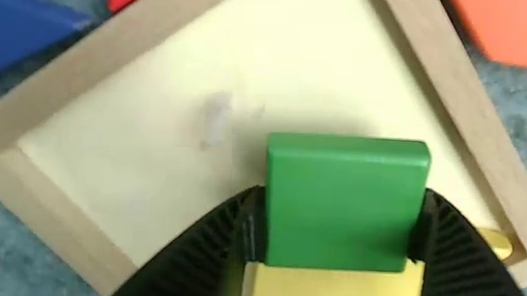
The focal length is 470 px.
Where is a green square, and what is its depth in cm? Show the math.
Position in the image: (345, 196)
Edges: (266, 198), (420, 207)
Size in the image = √((420 − 266)² + (207 − 198)²) = 154 px
Physical size ≈ 3.5 cm
Distance from the camera = focal length × physical size / size in the image = 470 × 3.5 / 154 = 10.7 cm
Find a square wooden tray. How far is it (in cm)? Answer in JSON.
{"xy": [309, 25], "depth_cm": 11.1}
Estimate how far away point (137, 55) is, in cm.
10.9
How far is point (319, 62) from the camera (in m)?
0.115
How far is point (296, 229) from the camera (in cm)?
11.1
